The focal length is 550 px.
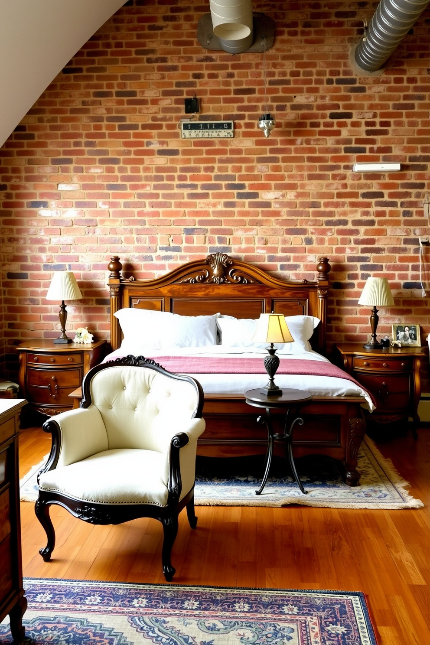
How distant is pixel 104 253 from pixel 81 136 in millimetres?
1134

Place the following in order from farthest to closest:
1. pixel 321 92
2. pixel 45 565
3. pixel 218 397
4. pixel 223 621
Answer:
pixel 321 92
pixel 218 397
pixel 45 565
pixel 223 621

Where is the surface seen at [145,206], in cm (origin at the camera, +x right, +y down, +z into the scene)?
(-67, -112, 530)

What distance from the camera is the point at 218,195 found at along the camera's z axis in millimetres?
5254

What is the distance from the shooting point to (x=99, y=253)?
17.6 feet

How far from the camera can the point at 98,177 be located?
5309 millimetres

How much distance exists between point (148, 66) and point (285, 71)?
4.23 ft

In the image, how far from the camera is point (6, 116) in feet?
16.4

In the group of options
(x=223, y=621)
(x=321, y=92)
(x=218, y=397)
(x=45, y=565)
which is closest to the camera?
(x=223, y=621)

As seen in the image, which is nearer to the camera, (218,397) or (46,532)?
(46,532)

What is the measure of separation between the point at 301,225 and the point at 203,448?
2.51 metres

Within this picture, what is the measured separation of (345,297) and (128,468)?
3.20 m

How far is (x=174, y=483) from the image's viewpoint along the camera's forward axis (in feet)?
8.52

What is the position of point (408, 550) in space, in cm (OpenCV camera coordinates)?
(101, 119, 286)

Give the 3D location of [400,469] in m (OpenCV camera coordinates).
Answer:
(1.37, 1.08, 4.03)

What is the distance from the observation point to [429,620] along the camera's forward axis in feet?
7.43

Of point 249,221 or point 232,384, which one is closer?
point 232,384

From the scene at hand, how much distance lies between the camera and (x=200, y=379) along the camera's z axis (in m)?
3.77

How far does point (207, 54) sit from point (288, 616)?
4.72m

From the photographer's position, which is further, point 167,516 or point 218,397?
point 218,397

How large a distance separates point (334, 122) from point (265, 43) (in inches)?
38.2

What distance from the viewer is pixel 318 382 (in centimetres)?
373

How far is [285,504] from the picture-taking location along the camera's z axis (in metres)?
3.38
